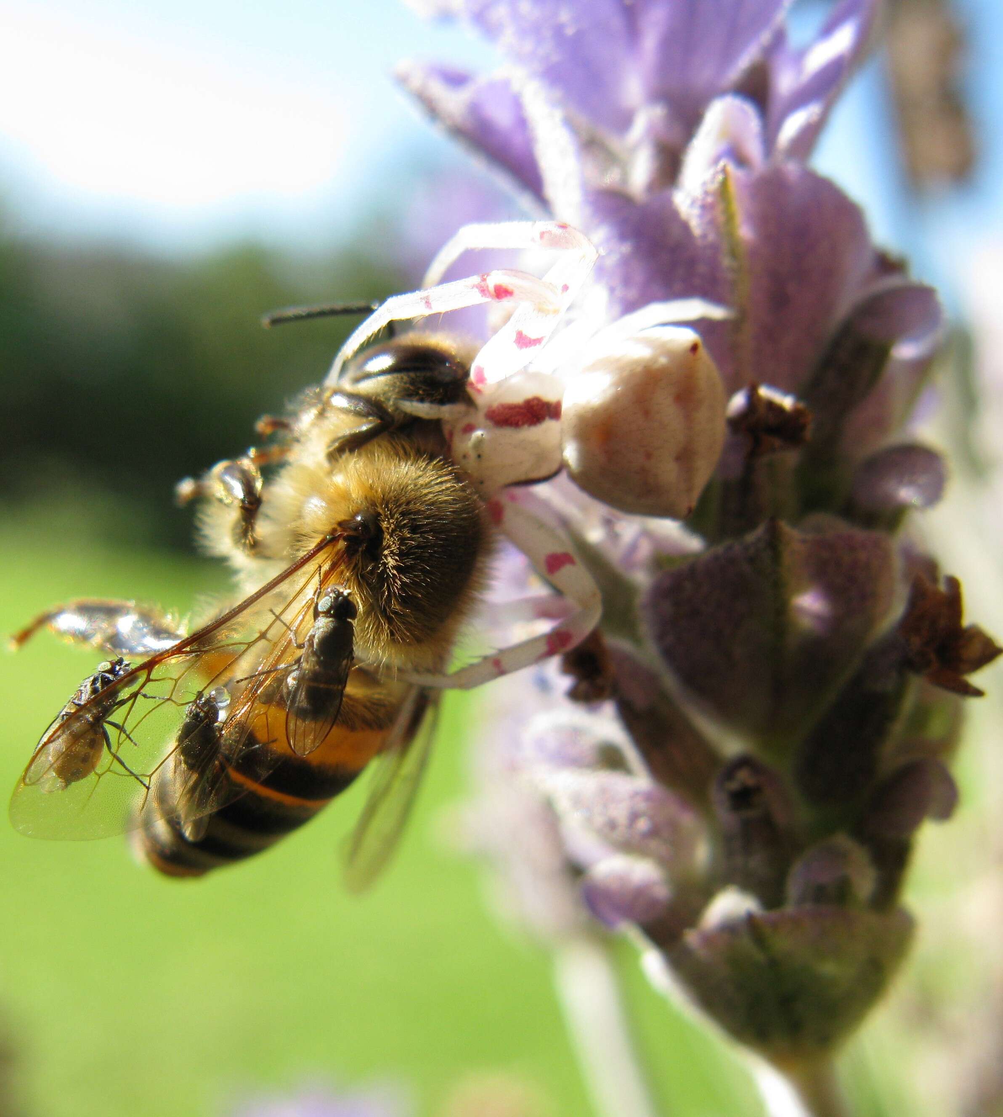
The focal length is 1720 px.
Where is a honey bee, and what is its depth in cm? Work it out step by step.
Position in the image: (306, 621)
Edges: (96, 836), (538, 281)
Span in the image = sqrt((538 - 96)^2 + (836 - 281)^2) = 709 px
Real span ≈ 1.6 cm
Distance = focal length * real span / span in the image = 1720 * 1.6 / 709 = 3.9 cm
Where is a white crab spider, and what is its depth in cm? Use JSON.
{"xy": [519, 406], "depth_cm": 3.8}
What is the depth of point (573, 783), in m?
0.039
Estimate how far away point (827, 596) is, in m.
0.037
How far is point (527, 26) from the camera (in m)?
0.039
